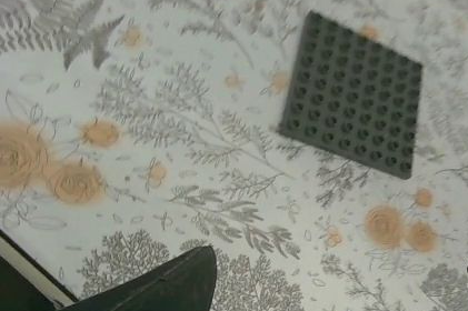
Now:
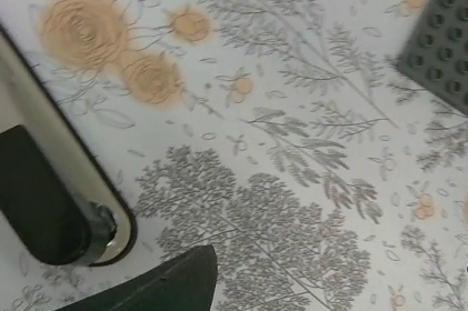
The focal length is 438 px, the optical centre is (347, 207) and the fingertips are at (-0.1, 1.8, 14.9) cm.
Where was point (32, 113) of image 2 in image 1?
out of view
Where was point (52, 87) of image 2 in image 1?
out of view
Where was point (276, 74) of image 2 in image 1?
[184, 158]
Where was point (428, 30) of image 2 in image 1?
[297, 100]
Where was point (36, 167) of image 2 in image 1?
out of view
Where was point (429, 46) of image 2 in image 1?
[301, 111]
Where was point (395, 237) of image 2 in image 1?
[316, 266]
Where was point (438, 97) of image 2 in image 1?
[319, 148]
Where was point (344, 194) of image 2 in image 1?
[264, 241]
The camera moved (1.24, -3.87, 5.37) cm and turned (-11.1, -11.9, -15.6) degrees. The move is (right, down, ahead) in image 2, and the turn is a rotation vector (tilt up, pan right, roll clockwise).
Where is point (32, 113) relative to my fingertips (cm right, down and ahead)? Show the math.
Match in image 1: out of view, so can't triangulate
Estimated depth ≈ 23.1 cm
Right of the camera ≈ -16.9 cm
Down from the camera ≈ -5.1 cm
Offset = (right, down, depth) - fingertips = (-16.9, -5.1, 23.1) - (-0.1, 1.8, 14.9) = (-16.8, -6.9, 8.2) cm
Between the fingers? no
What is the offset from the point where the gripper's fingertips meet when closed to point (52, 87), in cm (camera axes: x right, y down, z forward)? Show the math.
Match in image 1: out of view, so can't triangulate
Estimated depth ≈ 23.7 cm
Right of the camera ≈ -16.2 cm
Down from the camera ≈ -6.6 cm
Offset = (right, down, depth) - fingertips = (-16.2, -6.6, 23.7) - (-0.1, 1.8, 14.9) = (-16.1, -8.4, 8.8) cm
Between the fingers? no
